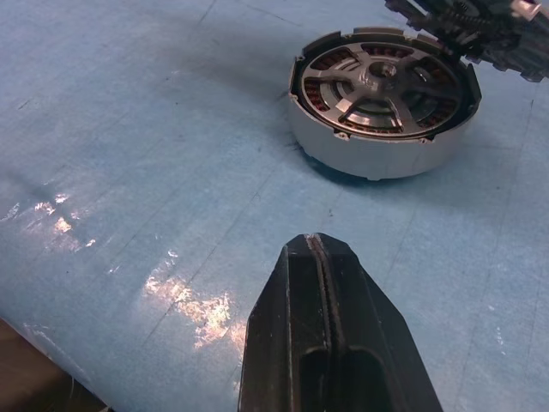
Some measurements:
Prompt: Is it more than 0.4 meters from the camera to the point at (x=393, y=201)?
A. Yes B. No
Response: B. No

Prompt: how far is the point at (x=393, y=201) from the point at (x=407, y=83) in real life
A. 0.038 meters B. 0.062 meters C. 0.101 meters
Response: B. 0.062 meters

Prompt: The point at (x=504, y=281) — depth?
A. 0.085 meters B. 0.242 meters C. 0.143 meters D. 0.409 meters
Response: C. 0.143 meters

